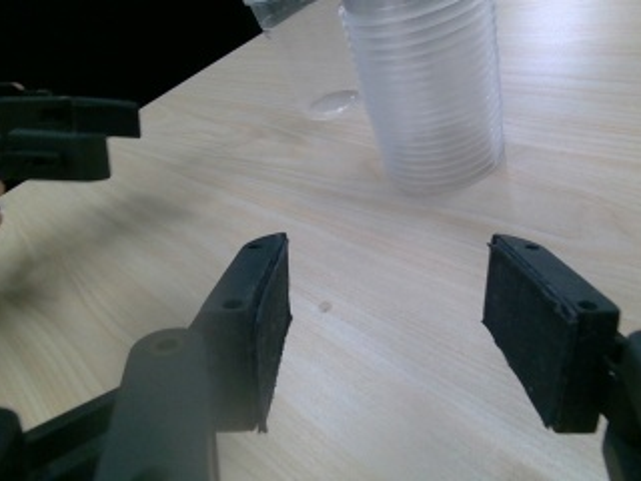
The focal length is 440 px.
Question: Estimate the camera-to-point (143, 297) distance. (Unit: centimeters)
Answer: 25.1 cm

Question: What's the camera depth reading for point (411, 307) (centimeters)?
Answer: 18.3 cm

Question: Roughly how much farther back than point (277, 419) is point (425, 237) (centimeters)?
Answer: 4.3 cm

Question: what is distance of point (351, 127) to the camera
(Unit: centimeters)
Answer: 31.5 cm

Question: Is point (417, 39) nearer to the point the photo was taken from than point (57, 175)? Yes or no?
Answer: Yes

